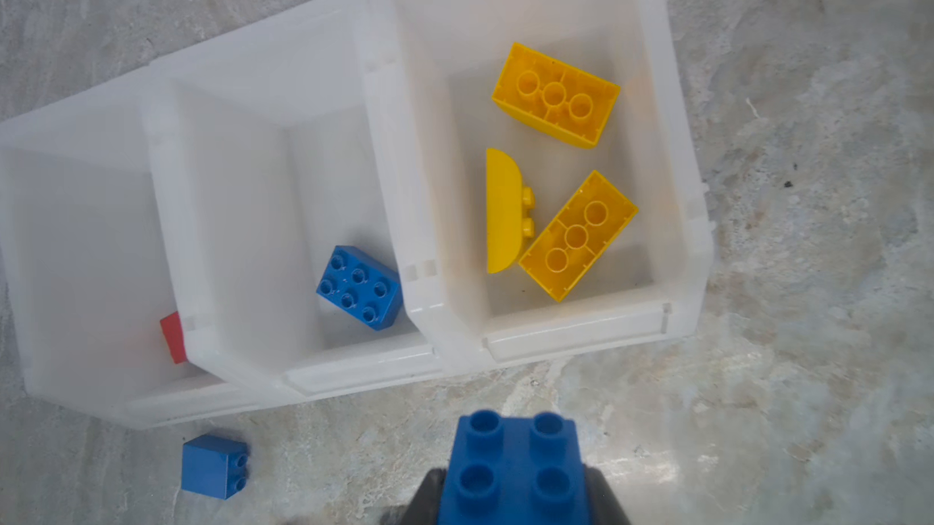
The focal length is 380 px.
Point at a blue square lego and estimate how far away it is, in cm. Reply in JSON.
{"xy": [362, 288], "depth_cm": 23.8}
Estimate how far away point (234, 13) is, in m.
0.28
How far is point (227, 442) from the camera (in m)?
0.28
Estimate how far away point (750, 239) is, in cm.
21.9
